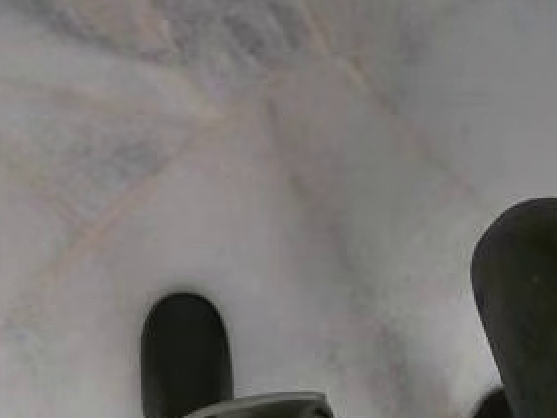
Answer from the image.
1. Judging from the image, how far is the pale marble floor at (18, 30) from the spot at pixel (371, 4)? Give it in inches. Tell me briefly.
The distance is about 10.9 inches.
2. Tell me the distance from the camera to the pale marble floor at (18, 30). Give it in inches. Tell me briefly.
23.5 inches.
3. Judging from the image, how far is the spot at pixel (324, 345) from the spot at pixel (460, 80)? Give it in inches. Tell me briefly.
Approximately 9.2 inches.
